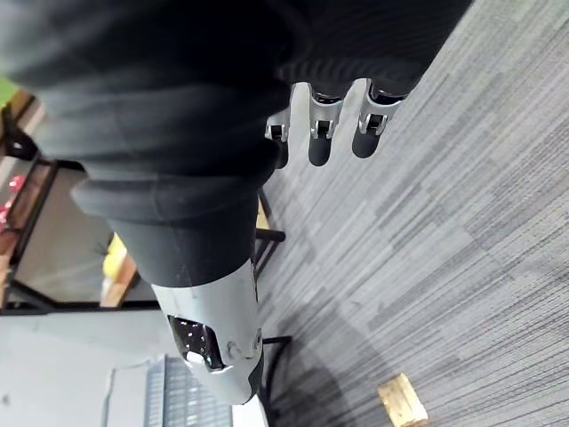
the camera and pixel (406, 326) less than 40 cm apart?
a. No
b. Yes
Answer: a. No
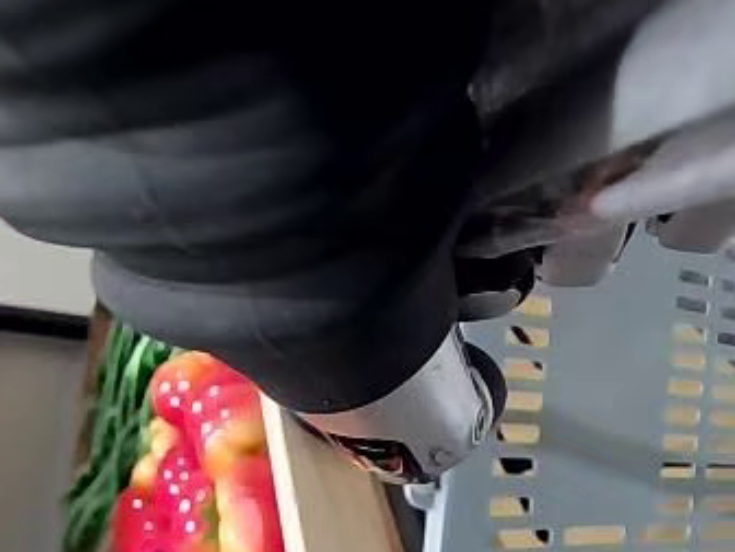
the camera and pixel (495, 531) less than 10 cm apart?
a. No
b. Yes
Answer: a. No
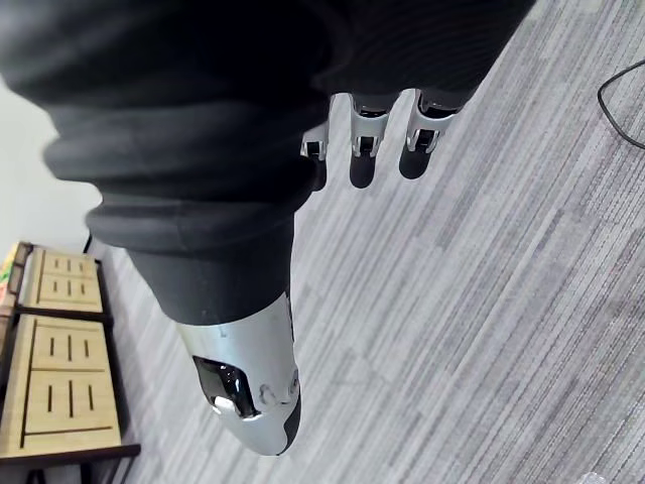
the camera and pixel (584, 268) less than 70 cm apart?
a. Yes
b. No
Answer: a. Yes
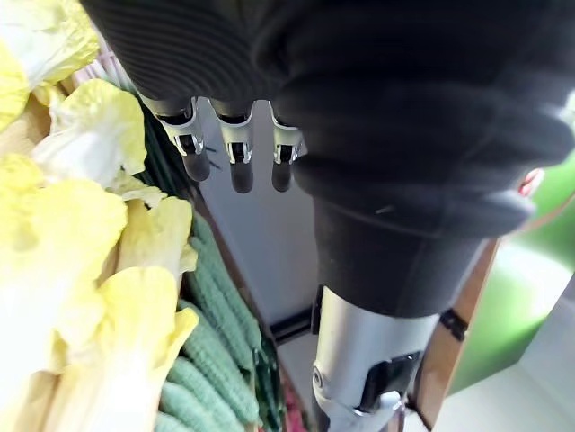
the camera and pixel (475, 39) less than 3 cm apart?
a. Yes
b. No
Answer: b. No
